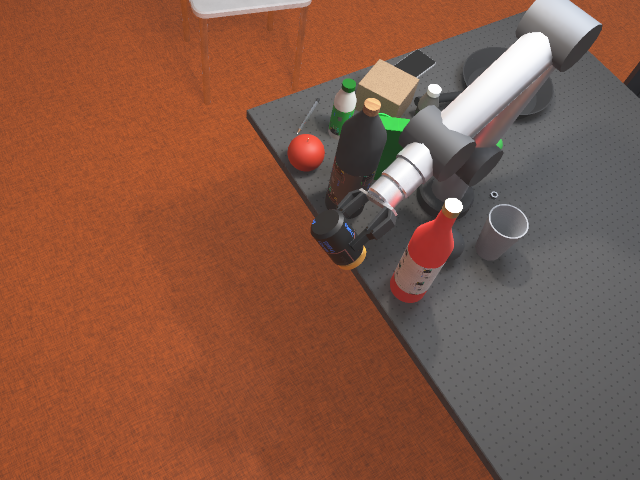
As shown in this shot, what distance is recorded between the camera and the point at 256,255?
2.123 m

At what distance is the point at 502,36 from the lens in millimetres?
1679

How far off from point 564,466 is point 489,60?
1030 millimetres

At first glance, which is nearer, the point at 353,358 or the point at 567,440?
the point at 567,440

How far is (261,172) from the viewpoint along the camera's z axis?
7.585 ft

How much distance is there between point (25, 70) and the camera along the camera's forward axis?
242.5 cm

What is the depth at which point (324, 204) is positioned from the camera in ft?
4.299

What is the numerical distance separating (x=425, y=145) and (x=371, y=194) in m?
0.130

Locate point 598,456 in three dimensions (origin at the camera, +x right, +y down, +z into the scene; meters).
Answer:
(0.515, 0.400, 1.100)

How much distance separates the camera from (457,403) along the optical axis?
1117 mm

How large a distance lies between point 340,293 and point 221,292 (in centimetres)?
41.2

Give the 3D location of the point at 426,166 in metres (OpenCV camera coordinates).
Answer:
(0.190, -0.131, 1.058)

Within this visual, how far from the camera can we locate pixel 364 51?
2.734 m

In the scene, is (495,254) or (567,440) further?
(495,254)

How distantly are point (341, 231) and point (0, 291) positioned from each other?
1.428 metres

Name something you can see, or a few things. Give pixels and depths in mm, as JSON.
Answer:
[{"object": "cup", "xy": [506, 225], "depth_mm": 1267}]

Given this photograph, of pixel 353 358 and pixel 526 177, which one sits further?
pixel 353 358

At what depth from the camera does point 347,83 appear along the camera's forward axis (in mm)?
1287
